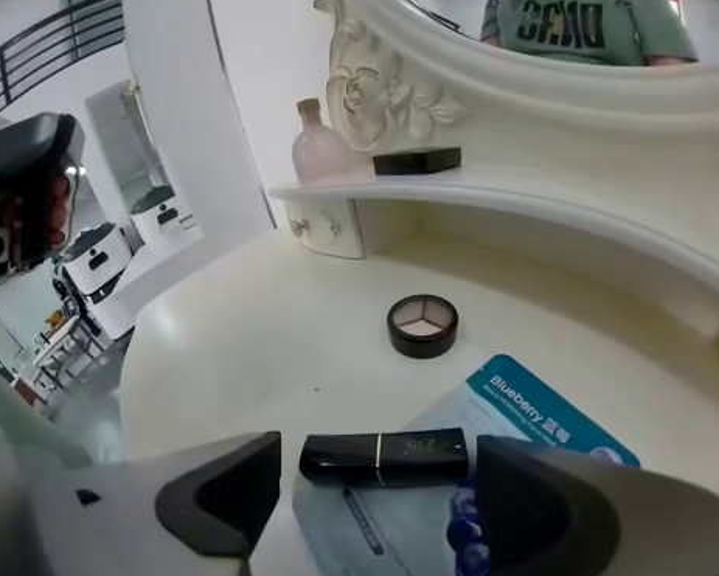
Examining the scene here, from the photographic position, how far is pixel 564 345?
0.128 m

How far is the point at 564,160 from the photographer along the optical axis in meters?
0.158

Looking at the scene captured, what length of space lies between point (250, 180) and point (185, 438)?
2.757ft

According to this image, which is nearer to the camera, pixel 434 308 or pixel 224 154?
pixel 434 308

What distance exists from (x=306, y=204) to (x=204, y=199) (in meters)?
0.626

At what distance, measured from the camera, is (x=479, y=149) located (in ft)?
0.717

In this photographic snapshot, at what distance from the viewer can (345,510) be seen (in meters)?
0.080

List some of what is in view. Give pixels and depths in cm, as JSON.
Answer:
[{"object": "blue sheet-mask packet", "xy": [522, 416], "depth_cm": 9.7}, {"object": "black compact", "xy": [413, 162], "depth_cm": 19.1}, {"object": "black lipstick tube", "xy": [382, 457], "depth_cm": 8.4}, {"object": "round eyeshadow pot", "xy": [424, 326], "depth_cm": 15.0}, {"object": "pink bottle", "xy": [316, 143], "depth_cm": 29.5}]

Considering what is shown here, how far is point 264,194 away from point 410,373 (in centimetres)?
86.3

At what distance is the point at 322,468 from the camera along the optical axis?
0.086 metres

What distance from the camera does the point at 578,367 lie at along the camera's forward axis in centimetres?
11.1

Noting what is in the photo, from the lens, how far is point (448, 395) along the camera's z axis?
12.0cm

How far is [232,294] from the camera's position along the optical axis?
0.294 m

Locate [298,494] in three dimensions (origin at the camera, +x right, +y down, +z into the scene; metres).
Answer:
(-0.033, 0.104, 0.090)

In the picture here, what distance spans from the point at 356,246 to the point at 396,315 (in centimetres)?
13.6

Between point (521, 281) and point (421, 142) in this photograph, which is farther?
point (421, 142)

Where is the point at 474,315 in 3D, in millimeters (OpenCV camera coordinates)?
(91, 20, 171)

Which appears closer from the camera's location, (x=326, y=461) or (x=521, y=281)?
(x=326, y=461)
